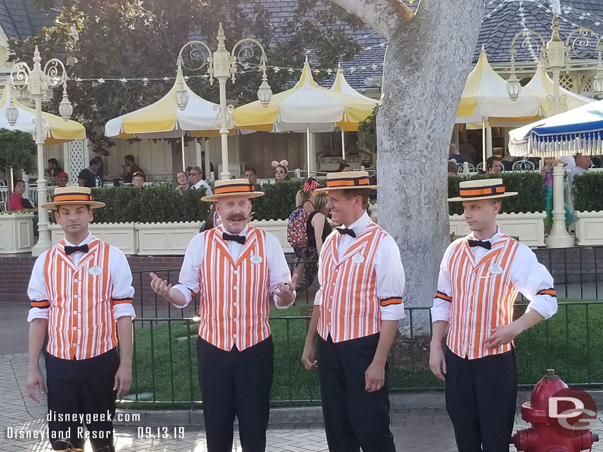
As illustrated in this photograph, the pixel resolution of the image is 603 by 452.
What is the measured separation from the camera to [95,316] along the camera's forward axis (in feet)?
16.3

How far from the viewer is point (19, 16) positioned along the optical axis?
81.2ft

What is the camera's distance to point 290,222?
36.4 feet

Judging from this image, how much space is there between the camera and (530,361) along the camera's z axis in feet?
23.2

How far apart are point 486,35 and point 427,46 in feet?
49.5

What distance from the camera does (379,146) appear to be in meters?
8.03

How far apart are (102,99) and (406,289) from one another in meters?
12.8

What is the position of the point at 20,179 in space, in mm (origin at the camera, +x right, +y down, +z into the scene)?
(-6250, -1028, 19594)

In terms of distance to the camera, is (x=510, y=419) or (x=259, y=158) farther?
(x=259, y=158)

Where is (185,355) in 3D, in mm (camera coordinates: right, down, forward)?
(-1102, 1232, 8398)

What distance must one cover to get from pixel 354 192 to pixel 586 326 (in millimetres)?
3917

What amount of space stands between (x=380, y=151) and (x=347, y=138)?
51.4ft

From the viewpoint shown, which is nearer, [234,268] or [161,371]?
[234,268]

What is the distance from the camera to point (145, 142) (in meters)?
23.6

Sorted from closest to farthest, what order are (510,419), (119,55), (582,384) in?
(510,419) → (582,384) → (119,55)

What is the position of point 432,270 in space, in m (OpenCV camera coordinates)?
(1.17, 0.40, 7.89)

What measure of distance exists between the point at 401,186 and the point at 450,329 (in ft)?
10.2

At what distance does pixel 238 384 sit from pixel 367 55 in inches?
745

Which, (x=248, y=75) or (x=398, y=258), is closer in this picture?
(x=398, y=258)

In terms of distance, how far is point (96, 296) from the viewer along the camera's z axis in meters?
4.95

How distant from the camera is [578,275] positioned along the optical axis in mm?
12367

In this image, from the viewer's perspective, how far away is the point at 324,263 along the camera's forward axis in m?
4.96

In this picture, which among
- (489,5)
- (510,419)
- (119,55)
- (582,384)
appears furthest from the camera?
(489,5)
